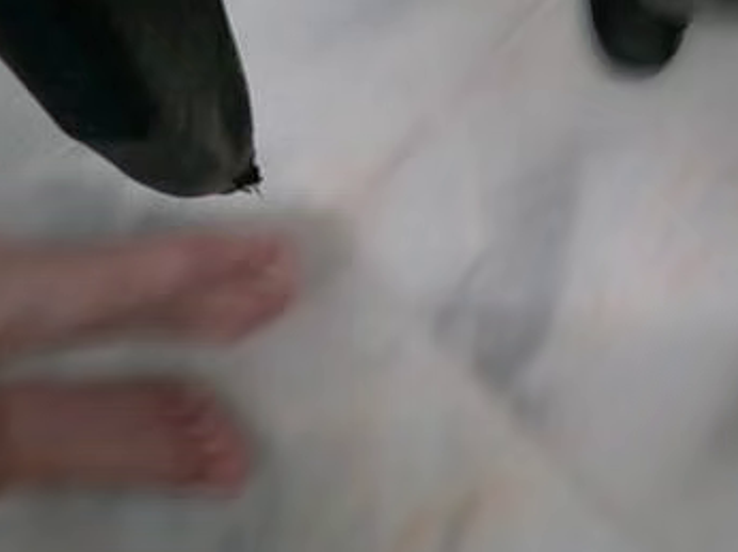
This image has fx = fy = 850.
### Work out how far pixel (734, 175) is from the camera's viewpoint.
59.5 centimetres

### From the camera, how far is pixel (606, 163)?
60.3 centimetres

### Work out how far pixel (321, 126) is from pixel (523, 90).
14.8 centimetres

